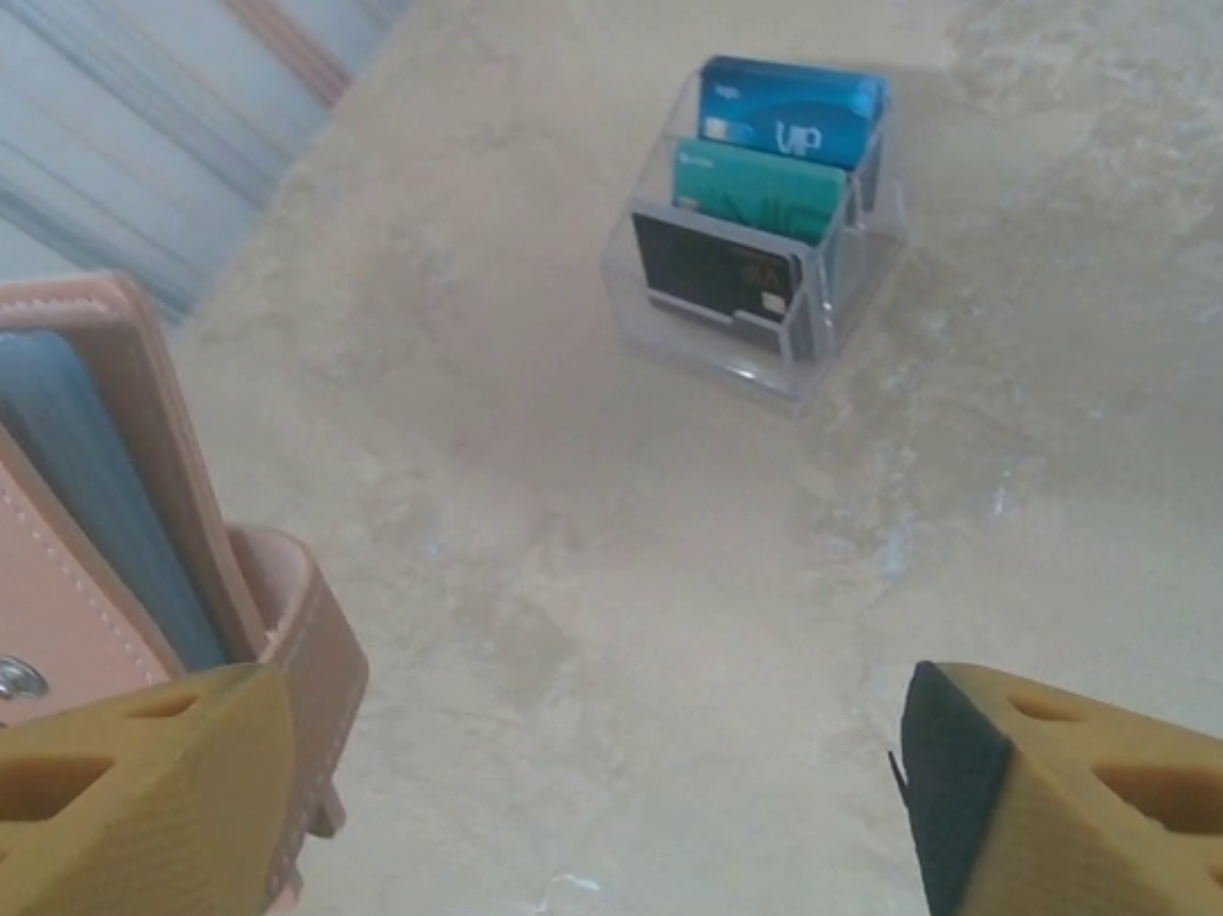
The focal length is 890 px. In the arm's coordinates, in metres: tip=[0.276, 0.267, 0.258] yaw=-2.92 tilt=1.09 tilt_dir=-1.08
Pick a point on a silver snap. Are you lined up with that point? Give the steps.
Silver snap: at (14, 677)
Spot straight below the gripper: (965, 860)
Offset right in the picture ≈ -0.089 m
Offset up in the picture ≈ 0.010 m
Picture right, in the arm's axes = (cos(yaw), sin(yaw)) = (cos(-2.92), sin(-2.92)) = (-0.976, -0.220)
Picture up, in the arm's axes = (-sin(yaw), cos(yaw)) = (0.220, -0.976)
Move = offset right * picture right + offset up * picture up = -0.089 * (-0.976, -0.220) + 0.010 * (0.220, -0.976) = (0.089, 0.010) m
Target = tip + move = (0.276, 0.267) + (0.089, 0.010) = (0.365, 0.277) m
Length of the move = sqrt(0.089^2 + 0.010^2) = 0.090 m
Lined up (within 0.02 m)? 0.090 >= 0.02, so no
